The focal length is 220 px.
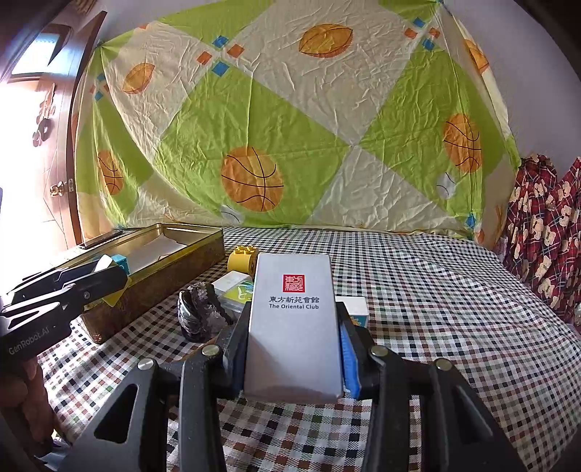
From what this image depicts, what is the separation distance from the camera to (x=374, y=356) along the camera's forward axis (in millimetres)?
73

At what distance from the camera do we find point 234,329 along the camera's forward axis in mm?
92

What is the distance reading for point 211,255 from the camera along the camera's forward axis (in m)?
0.355

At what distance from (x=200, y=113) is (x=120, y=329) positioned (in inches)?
20.08

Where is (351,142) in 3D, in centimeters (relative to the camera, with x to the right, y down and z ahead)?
(13.2, -24.2, 45.1)

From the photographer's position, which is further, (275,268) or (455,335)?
(455,335)

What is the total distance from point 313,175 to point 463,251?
0.387 meters

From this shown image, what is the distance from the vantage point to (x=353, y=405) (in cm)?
12.8

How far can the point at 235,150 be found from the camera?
481 millimetres

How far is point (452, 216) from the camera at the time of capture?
0.464 m

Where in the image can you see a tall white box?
[293,320]

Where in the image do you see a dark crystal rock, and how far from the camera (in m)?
(202,316), 0.190 m

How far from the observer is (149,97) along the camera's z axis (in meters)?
0.431

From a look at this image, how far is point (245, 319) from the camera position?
9.9 cm

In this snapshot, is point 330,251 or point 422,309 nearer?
point 422,309

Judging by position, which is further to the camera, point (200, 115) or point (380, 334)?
point (200, 115)

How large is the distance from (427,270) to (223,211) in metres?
0.489

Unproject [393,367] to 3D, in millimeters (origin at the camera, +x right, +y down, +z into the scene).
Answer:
(35, 42, 65)

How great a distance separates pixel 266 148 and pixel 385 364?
500 millimetres
